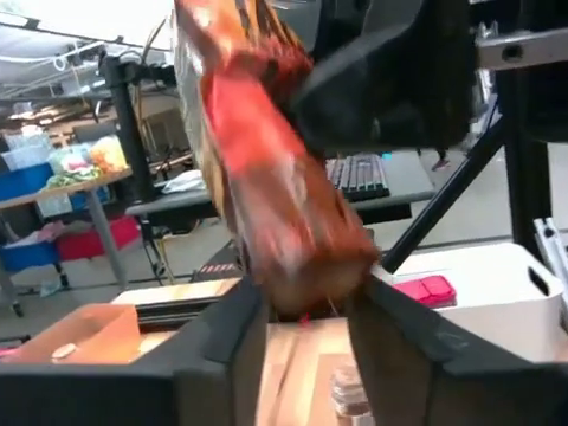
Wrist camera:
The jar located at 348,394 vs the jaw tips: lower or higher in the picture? lower
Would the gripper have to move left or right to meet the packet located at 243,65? left
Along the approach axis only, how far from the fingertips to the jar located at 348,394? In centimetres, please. 17.6 cm
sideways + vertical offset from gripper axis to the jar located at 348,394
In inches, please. right 2.3 in, then down 8.5 in
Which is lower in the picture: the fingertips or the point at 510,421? the point at 510,421
